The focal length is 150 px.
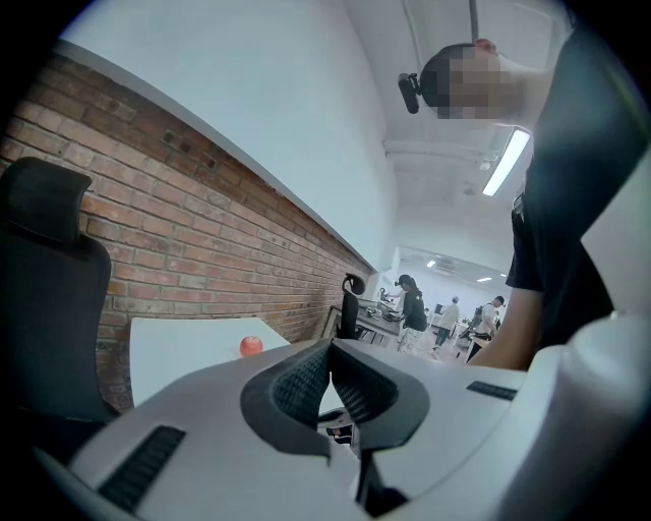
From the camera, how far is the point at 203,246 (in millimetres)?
522

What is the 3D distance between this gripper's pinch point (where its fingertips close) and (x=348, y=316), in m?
1.152

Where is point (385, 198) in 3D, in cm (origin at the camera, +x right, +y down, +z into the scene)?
(82.2, -92.6, 207.8)

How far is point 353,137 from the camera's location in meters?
0.983

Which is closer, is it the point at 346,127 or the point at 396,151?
the point at 346,127

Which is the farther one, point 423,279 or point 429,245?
point 423,279

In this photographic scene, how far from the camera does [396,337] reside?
1325 mm

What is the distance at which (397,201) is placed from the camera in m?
2.952

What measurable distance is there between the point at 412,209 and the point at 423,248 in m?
0.866

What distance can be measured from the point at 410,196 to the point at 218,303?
137.02 inches

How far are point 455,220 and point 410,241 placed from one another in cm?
101.7

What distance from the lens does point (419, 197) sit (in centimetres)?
272.9

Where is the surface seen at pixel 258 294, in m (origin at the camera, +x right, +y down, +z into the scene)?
(-0.397, 0.185, 0.821)

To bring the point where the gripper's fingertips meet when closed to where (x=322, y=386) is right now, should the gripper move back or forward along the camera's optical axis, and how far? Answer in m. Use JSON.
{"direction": "back", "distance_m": 0.021}

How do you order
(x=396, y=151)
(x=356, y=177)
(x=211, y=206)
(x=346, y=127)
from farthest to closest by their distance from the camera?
(x=396, y=151), (x=356, y=177), (x=346, y=127), (x=211, y=206)

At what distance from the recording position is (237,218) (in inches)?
24.31

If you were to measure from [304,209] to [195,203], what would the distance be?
55.1 centimetres

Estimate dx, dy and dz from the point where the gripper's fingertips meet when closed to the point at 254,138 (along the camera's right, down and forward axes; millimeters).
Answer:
(-281, -510, 336)

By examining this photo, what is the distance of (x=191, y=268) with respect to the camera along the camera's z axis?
49.5cm

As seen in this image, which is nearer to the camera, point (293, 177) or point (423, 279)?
point (293, 177)

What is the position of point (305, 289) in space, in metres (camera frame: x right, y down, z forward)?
(-0.183, 0.217, 1.200)

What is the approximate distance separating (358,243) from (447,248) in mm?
2193

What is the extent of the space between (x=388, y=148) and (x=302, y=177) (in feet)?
5.280

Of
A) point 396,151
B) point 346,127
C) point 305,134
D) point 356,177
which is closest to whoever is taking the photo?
point 305,134

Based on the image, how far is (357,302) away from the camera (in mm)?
1121

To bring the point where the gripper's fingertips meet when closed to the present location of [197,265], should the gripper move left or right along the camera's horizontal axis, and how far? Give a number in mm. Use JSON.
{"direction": "left", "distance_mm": 539}

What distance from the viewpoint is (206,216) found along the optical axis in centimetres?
50.2
